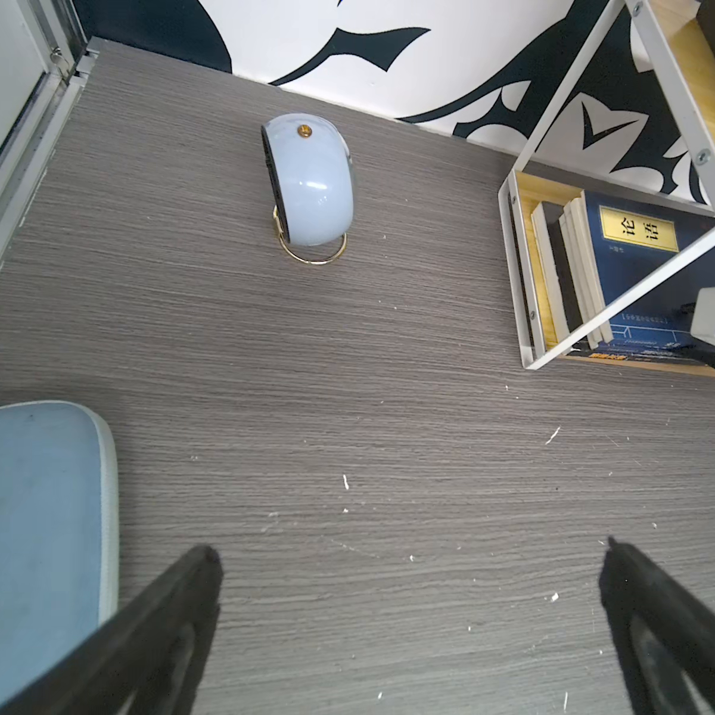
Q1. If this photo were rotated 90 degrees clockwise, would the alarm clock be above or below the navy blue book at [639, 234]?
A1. Above.

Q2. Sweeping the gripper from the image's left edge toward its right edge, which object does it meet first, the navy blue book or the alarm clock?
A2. The alarm clock.

